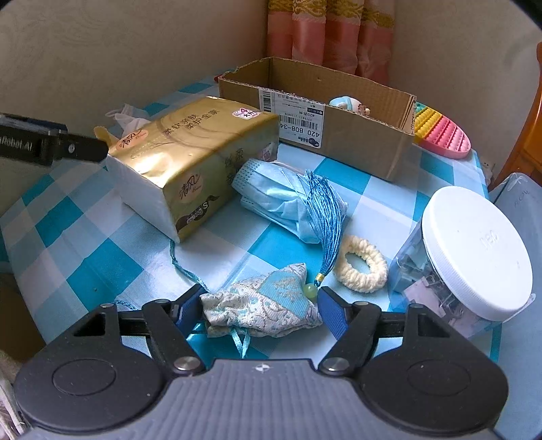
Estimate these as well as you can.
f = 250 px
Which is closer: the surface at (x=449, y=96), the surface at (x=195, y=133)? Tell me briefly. The surface at (x=195, y=133) is closer.
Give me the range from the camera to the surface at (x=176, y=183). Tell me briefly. It's 15.2 cm away.
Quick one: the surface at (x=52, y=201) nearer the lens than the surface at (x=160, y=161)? No
